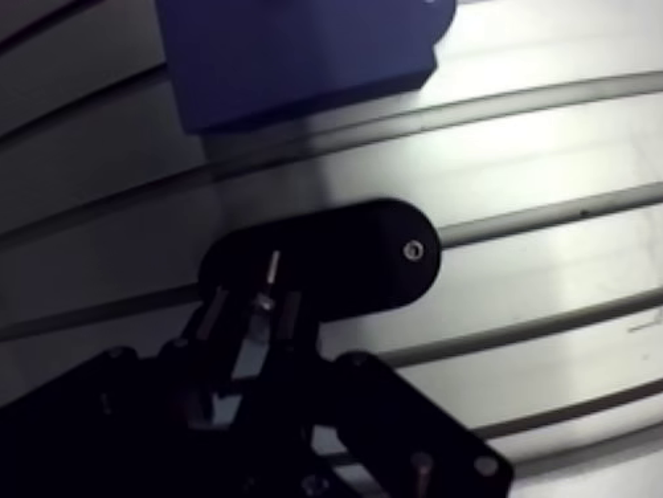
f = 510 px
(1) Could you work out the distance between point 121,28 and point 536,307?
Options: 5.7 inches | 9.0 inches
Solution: 9.0 inches
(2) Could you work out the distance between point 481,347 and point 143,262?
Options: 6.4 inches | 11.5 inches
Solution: 6.4 inches
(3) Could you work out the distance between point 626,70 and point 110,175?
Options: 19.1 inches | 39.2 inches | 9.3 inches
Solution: 9.3 inches
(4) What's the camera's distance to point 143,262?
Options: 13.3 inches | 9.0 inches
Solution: 9.0 inches
